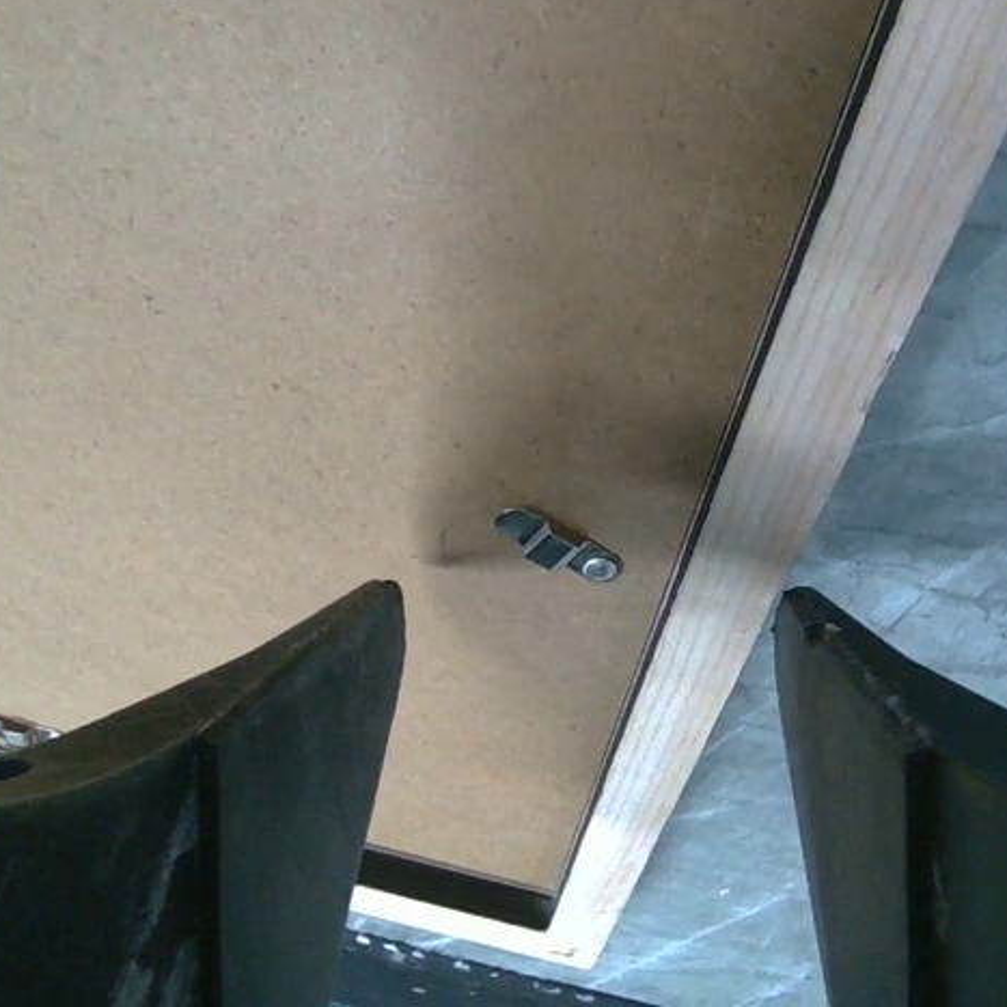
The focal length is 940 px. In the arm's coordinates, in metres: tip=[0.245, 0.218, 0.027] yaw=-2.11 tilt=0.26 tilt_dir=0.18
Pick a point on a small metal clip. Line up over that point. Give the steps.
Small metal clip: at (553, 544)
Going straight down, the gripper lands at: (597, 572)
Error right in the image ≈ -0.008 m
Error up in the image ≈ 0.007 m
Image right, in the arm's axes = (cos(yaw), sin(yaw)) = (cos(-2.11), sin(-2.11)) = (-0.513, -0.858)
Image up, in the arm's axes = (-sin(yaw), cos(yaw)) = (0.858, -0.513)
Move = error right × image right + error up × image up = -0.008 × (-0.513, -0.858) + 0.007 × (0.858, -0.513) = (0.010, 0.003) m
Target = tip + move = (0.245, 0.218) + (0.010, 0.003) = (0.255, 0.221) m
Distance to move = √(0.010² + 0.003²) = 0.010 m
Lined up before moving (within 0.02 m)? 0.010 < 0.02, so yes
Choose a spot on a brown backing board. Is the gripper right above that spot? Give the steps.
Brown backing board: at (223, 274)
Going straight down, the gripper lands at: (597, 572)
Error right in the image ≈ -0.052 m
Error up in the image ≈ 0.050 m
Image right, in the arm's axes = (cos(yaw), sin(yaw)) = (cos(-2.11), sin(-2.11)) = (-0.513, -0.858)
Image up, in the arm's axes = (-sin(yaw), cos(yaw)) = (0.858, -0.513)
Move = error right × image right + error up × image up = -0.052 × (-0.513, -0.858) + 0.050 × (0.858, -0.513) = (0.070, 0.019) m
Target = tip + move = (0.245, 0.218) + (0.070, 0.019) = (0.315, 0.237) m
Distance to move = √(0.070² + 0.019²) = 0.073 m
Lined up (within 0.02 m)? 0.073 ≥ 0.02, so no
